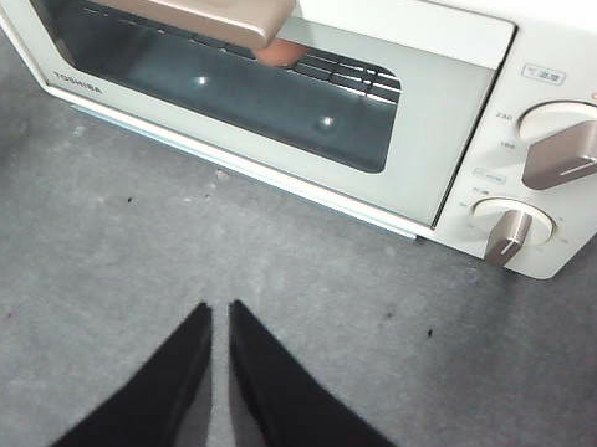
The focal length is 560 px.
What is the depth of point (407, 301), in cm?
33.9
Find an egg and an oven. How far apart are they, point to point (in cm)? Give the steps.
Egg: at (279, 54), depth ≈ 26.7 cm
Oven: at (430, 123), depth ≈ 25.0 cm
Gap across the image ≈ 7.4 cm
Depth gap = 26.7 − 25.0 = 1.7 cm
Straight-line distance = √(gap across the image² + depth gap²) = √(7.4² + 1.7²) = 7.6 cm
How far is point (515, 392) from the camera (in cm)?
30.6
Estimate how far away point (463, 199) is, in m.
0.28
